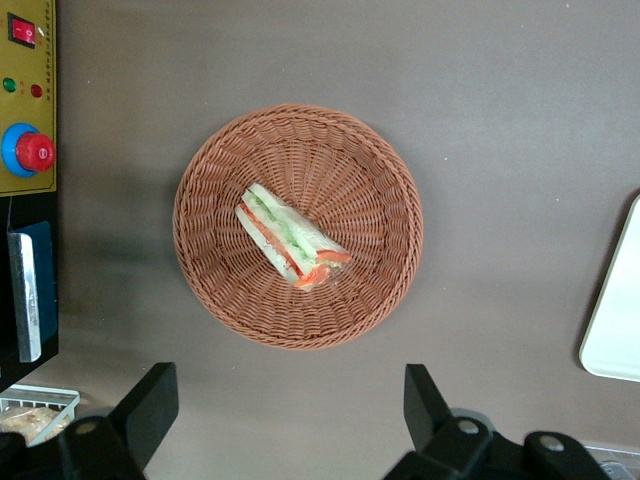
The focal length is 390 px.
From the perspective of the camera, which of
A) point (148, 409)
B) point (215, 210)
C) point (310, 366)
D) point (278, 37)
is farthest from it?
point (310, 366)

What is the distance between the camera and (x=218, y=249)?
50.6 centimetres

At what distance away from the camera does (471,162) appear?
47.6cm

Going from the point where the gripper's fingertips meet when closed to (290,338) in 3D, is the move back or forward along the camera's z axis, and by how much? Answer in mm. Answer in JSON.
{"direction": "forward", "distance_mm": 328}

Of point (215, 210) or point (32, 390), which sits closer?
point (215, 210)

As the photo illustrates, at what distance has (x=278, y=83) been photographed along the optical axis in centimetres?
46.2

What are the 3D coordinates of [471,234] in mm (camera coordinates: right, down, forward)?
(192, -14, 499)

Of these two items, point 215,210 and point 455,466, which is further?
point 215,210

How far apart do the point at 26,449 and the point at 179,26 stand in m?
0.475

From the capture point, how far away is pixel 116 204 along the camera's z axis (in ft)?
1.669

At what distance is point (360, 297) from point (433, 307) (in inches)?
4.19

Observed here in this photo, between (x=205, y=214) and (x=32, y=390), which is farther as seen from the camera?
(x=32, y=390)

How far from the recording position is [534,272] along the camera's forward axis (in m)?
0.508

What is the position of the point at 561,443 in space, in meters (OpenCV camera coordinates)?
(0.059, 0.049, 0.095)

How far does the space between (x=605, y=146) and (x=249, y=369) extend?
548 millimetres

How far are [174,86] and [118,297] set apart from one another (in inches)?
11.67

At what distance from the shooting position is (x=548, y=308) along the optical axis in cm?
52.0

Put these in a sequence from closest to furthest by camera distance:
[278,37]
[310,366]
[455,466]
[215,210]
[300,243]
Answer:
[455,466] < [300,243] < [278,37] < [215,210] < [310,366]

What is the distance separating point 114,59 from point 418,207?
0.403 m

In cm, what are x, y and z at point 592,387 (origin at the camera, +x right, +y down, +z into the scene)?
(38.3, 20.2, 54.7)

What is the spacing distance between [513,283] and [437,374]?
0.166 m

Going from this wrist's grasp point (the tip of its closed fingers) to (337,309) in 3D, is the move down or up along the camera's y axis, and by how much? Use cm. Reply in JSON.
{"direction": "down", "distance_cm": 3.2}

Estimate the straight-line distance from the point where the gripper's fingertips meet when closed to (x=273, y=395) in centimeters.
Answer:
44.8

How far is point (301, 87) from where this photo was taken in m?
0.463

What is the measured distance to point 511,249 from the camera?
0.501m

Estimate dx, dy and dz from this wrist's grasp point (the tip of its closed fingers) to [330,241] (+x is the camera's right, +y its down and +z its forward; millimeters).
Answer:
(21, -57, 278)

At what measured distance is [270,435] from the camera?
1.940ft
